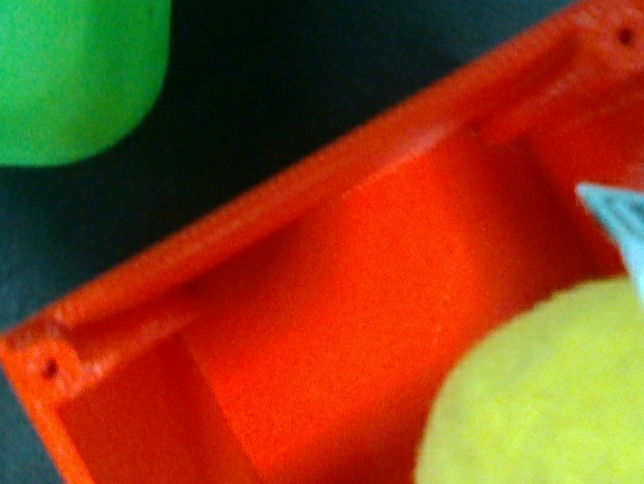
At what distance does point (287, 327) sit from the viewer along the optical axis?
7.08 inches

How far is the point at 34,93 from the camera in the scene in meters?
0.116

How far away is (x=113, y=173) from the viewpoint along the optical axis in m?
0.182

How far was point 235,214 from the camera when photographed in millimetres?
101

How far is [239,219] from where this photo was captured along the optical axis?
10.1cm

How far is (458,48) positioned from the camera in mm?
179

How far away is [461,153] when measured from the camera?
0.178 metres

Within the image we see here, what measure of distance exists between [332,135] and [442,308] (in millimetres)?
50

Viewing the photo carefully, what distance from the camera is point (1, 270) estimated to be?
0.183m

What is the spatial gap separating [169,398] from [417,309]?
0.064 m

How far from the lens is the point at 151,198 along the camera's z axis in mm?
182

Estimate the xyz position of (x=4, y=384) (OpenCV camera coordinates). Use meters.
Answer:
(-0.078, 0.035, 0.184)

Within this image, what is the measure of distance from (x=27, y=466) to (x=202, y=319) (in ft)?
0.186

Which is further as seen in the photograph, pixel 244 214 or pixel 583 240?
pixel 583 240

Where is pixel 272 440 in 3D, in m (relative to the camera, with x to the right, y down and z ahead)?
(-0.012, 0.048, 0.180)

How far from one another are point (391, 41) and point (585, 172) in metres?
0.059

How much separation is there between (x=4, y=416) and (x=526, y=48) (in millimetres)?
152

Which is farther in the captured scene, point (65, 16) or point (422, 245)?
point (422, 245)

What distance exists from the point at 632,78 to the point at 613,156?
0.027 m

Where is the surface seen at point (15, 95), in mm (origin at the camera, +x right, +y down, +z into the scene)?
(-47, -23, 114)

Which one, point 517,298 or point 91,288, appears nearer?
point 91,288
